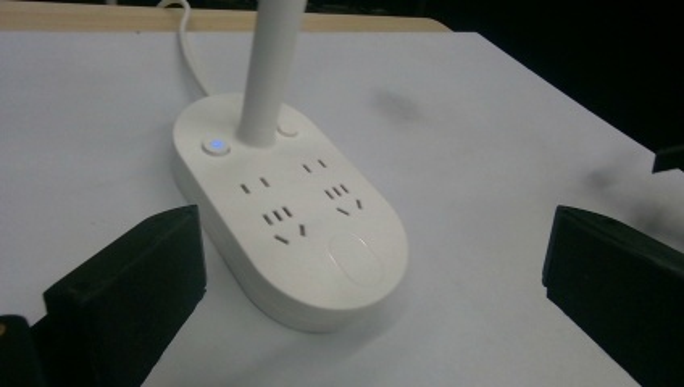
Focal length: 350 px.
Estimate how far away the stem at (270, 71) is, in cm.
18.8
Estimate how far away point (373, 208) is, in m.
0.22
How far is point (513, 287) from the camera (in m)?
0.25
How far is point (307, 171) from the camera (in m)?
0.22
